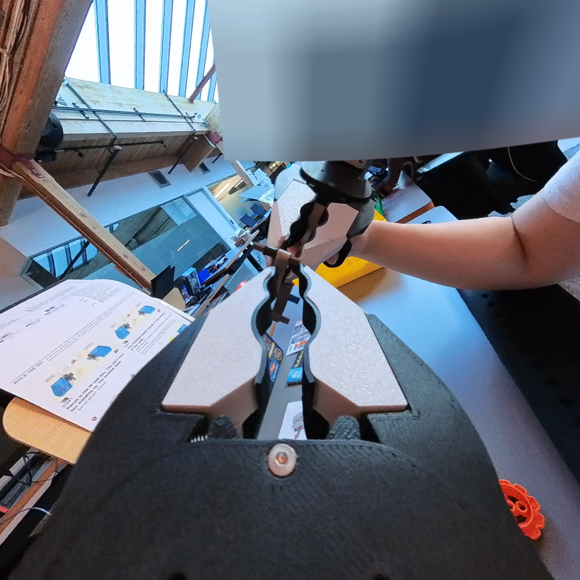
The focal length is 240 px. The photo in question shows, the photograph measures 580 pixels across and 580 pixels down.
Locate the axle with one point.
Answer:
(262,248)

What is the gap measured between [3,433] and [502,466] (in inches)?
71.00

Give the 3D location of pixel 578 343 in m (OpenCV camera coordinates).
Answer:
(0.301, 0.056, 0.254)

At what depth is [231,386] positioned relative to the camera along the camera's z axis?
69mm

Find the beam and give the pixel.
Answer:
[280, 288]

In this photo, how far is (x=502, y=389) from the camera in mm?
284

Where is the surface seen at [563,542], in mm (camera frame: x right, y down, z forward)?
(209, 193, 186)

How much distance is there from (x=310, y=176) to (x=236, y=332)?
18.2 centimetres

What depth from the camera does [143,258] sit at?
4.79 metres

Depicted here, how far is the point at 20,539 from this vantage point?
99.7 cm

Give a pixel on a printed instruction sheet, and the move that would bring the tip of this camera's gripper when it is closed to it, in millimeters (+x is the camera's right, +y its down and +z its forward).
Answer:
(78, 339), offset (-398, 107, 306)

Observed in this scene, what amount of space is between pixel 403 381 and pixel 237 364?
4.9 cm

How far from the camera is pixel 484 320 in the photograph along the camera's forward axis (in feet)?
1.12

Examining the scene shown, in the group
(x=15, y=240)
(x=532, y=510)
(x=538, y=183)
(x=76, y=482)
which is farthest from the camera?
(x=15, y=240)

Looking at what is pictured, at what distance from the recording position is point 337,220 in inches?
7.69

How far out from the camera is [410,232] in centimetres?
32.8

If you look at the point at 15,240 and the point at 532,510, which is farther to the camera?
the point at 15,240

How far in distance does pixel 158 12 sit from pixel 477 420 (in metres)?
7.20

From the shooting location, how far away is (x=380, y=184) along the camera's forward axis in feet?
3.64

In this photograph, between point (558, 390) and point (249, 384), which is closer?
point (249, 384)
